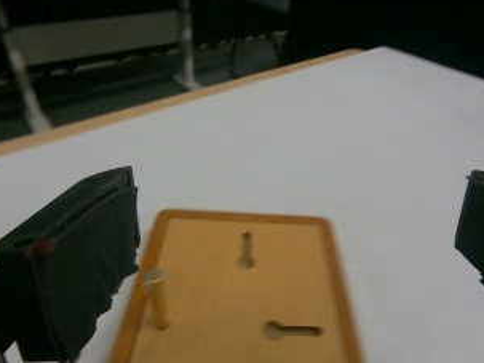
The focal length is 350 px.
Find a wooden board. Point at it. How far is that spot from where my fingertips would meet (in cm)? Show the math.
Where the fingertips would meet: pixel (294, 194), depth ≈ 11.4 cm
Wooden board: pixel (229, 295), depth ≈ 19.2 cm
Forward = object depth − fingertip depth = 19.2 − 11.4 = 7.8 cm
Right of the fingertips ≈ -3.0 cm
Down from the fingertips ≈ 6.1 cm
Straight-line distance = √(forward² + right² + down²) = √(7.8² + (-3.0)² + 6.1²) = 10.3 cm
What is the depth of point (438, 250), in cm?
25.7
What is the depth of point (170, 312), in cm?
18.1
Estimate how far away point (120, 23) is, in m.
1.652
